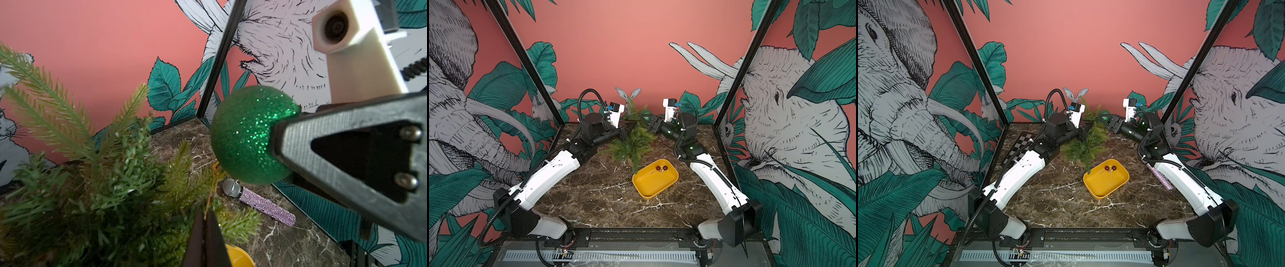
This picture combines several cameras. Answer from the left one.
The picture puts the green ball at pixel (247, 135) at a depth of 8.5 centimetres.
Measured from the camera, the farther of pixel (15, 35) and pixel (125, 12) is pixel (125, 12).
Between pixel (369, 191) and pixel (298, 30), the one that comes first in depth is pixel (369, 191).
